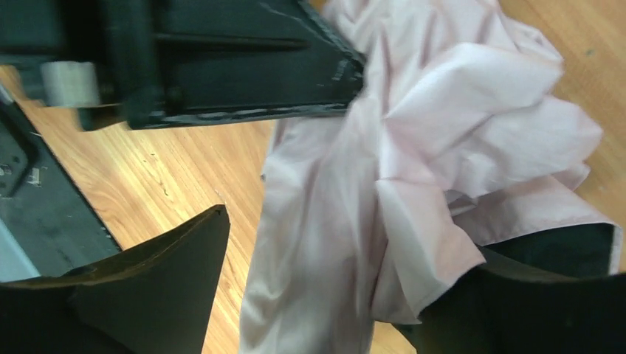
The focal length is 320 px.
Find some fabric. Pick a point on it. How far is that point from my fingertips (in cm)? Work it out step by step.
Where the fingertips would meet: at (297, 213), depth: about 14.9 cm
Fabric: at (446, 169), depth: about 11.3 cm
Forward = object depth - fingertip depth = 11.3 - 14.9 = -3.6 cm
Right of the fingertips: about 5.5 cm
Down from the fingertips: about -2.0 cm
Distance = sqrt(forward^2 + right^2 + down^2) = sqrt((-3.6)^2 + 5.5^2 + (-2.0)^2) = 6.9 cm
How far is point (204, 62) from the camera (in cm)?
9.8
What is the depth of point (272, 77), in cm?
11.0
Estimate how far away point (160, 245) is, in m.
0.094
